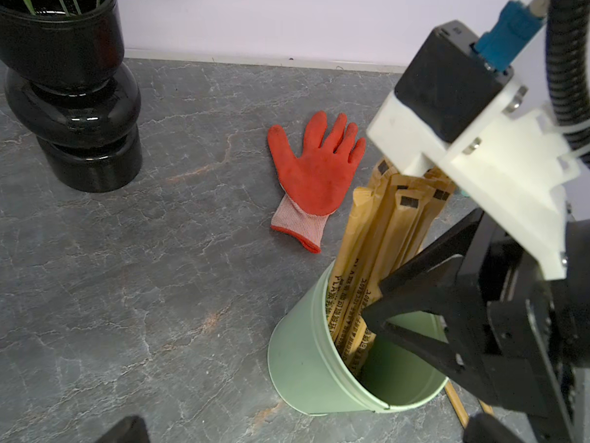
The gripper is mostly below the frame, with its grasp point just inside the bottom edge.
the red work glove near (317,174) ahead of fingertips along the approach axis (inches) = 15.0
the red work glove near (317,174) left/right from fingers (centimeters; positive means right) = 2.4
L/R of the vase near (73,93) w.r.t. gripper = left
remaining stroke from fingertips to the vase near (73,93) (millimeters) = 226
